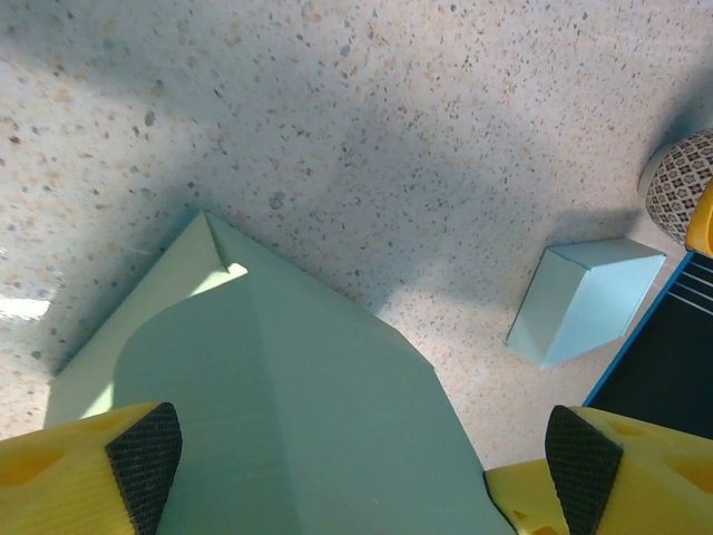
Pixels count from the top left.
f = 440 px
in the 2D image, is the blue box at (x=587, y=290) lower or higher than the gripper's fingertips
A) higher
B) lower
A) higher

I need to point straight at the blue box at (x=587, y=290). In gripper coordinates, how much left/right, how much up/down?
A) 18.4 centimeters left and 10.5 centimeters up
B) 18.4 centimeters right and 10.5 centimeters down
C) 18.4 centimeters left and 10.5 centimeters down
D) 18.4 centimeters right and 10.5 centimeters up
B) 18.4 centimeters right and 10.5 centimeters down

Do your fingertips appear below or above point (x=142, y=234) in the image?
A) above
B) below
B) below

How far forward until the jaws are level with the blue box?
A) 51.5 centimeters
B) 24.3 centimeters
B) 24.3 centimeters

